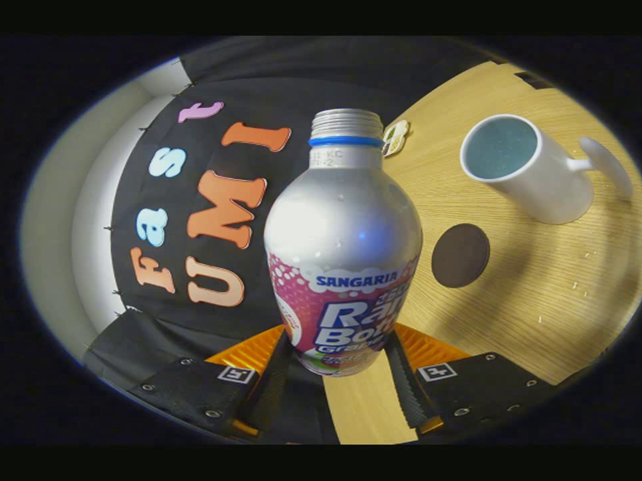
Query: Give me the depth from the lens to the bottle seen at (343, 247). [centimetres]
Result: 6.4 centimetres or so.
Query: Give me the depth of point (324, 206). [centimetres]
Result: 6.6 centimetres or so.
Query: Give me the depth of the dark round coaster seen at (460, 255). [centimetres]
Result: 18.8 centimetres or so.
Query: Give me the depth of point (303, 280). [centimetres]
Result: 7.1 centimetres or so.
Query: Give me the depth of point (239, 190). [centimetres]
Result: 62.7 centimetres or so.
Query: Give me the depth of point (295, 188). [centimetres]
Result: 7.5 centimetres or so.
